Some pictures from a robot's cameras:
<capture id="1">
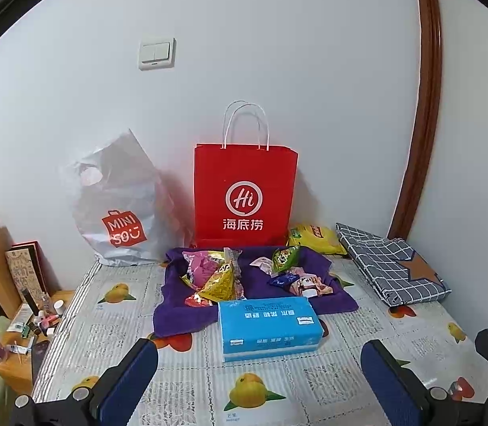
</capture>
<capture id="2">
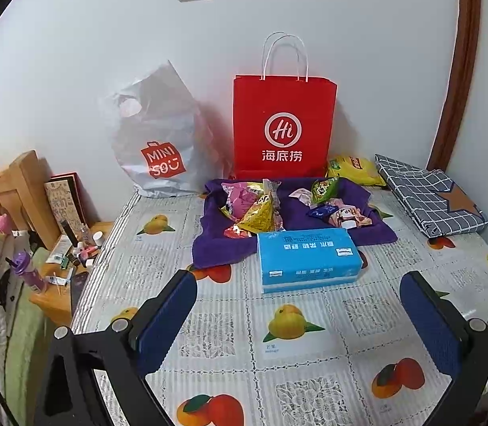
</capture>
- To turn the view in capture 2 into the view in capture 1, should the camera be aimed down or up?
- Up
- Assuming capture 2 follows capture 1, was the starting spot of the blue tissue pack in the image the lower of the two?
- Yes
